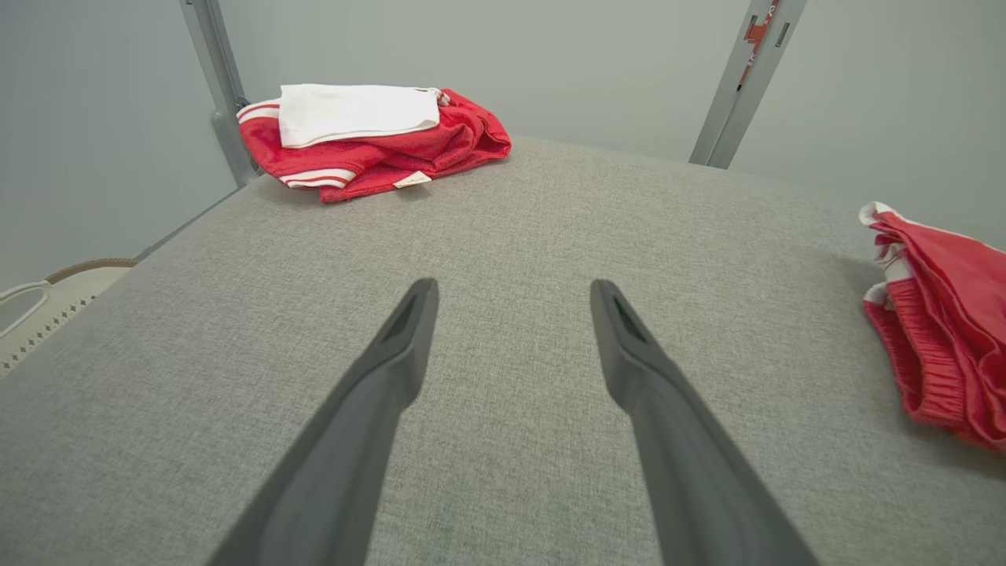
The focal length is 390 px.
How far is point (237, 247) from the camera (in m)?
0.269
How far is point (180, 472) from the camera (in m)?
0.163
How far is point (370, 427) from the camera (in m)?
0.068
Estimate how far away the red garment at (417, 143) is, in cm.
33.9
